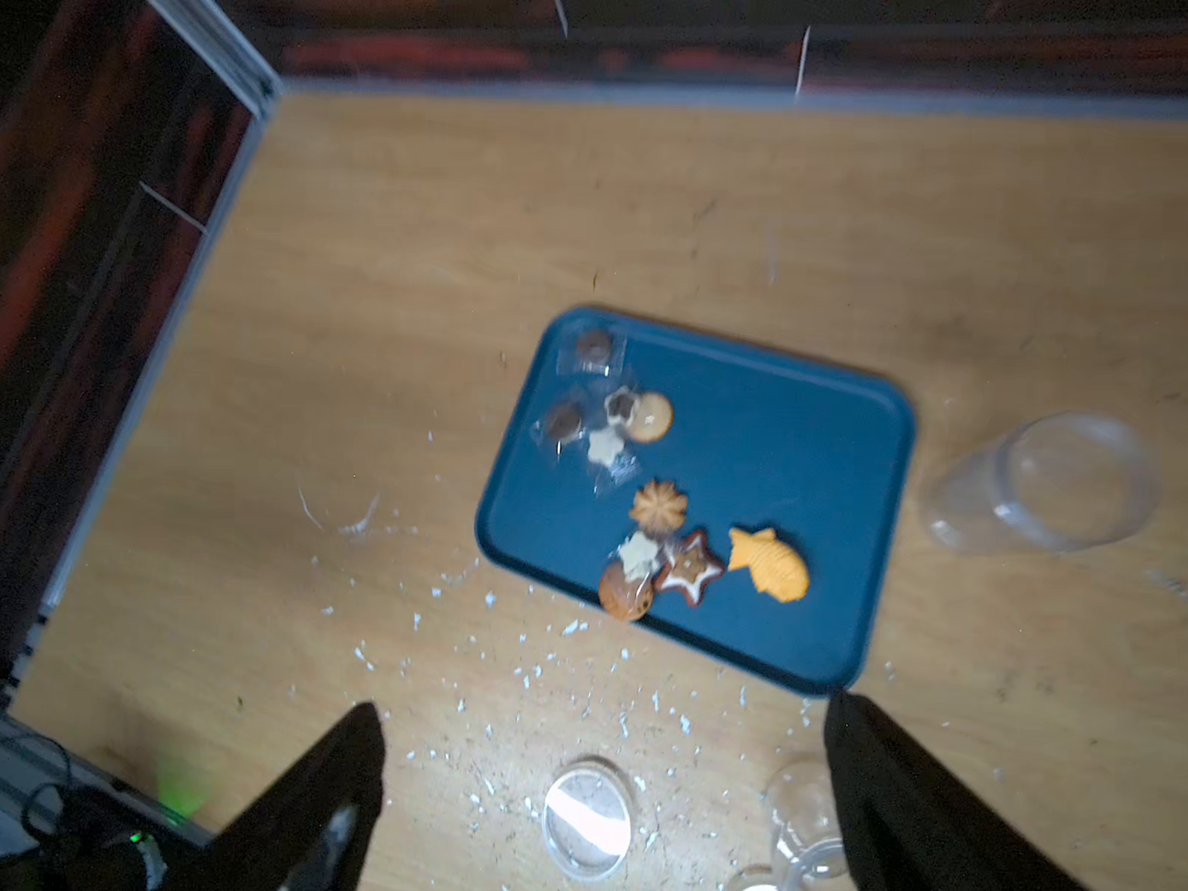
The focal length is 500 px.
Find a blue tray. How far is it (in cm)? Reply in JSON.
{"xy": [787, 448], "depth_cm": 38.6}
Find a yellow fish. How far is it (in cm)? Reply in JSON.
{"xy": [777, 568], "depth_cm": 35.2}
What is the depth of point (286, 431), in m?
0.50
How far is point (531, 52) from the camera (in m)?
0.52
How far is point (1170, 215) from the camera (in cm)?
36.8
